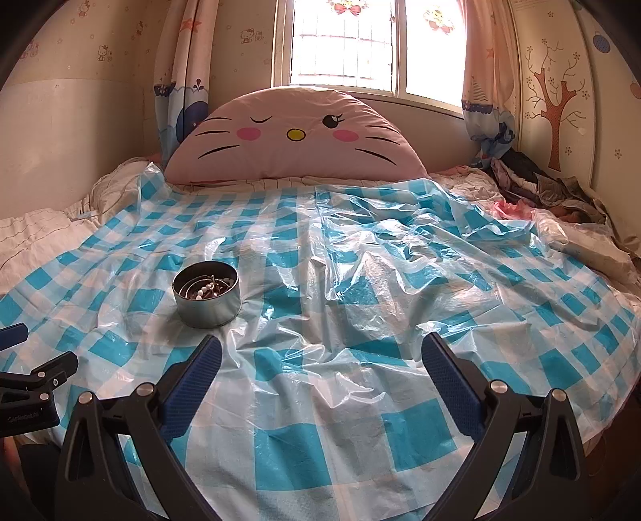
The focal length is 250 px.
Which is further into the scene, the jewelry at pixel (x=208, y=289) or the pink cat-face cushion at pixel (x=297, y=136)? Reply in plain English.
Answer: The more distant is the pink cat-face cushion.
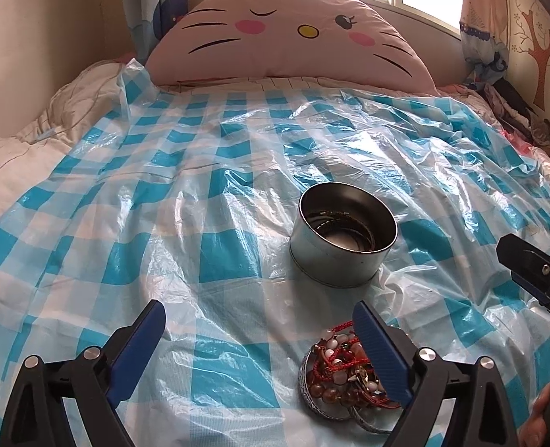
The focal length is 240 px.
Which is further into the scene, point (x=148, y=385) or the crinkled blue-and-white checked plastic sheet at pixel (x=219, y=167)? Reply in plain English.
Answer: The more distant is the crinkled blue-and-white checked plastic sheet at pixel (x=219, y=167).
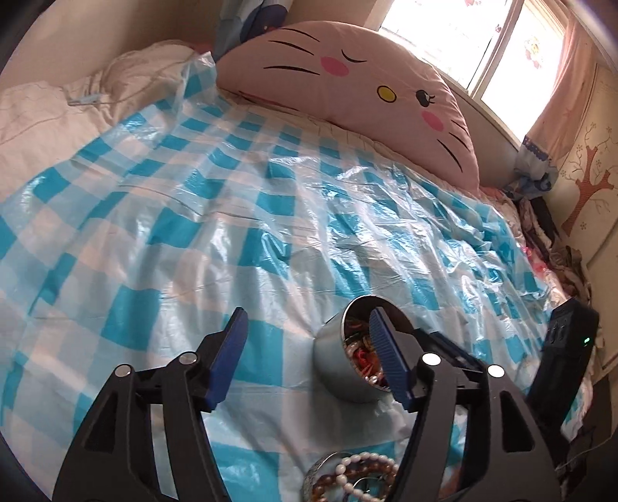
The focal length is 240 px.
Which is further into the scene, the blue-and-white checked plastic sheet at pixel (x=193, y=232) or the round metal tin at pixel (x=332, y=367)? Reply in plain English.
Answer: The more distant is the blue-and-white checked plastic sheet.
